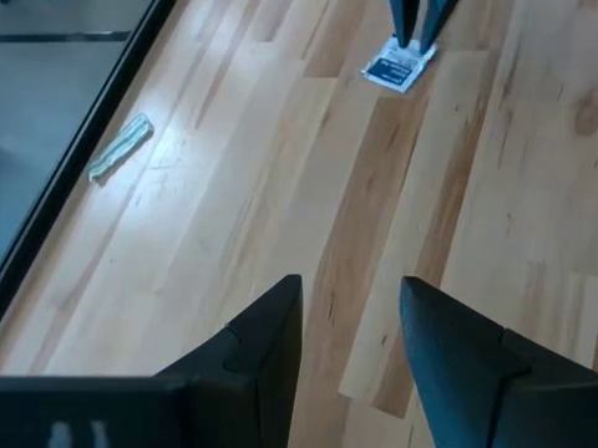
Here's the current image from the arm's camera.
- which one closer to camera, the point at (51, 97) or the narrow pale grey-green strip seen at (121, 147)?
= narrow pale grey-green strip seen at (121, 147)
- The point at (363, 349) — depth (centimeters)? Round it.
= 26
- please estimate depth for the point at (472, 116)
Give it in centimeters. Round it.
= 29
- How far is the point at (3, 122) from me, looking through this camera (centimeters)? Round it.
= 260
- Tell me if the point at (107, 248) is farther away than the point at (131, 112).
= No.
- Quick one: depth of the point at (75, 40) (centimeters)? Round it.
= 266
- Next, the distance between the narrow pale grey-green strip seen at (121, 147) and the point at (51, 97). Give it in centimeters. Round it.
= 250
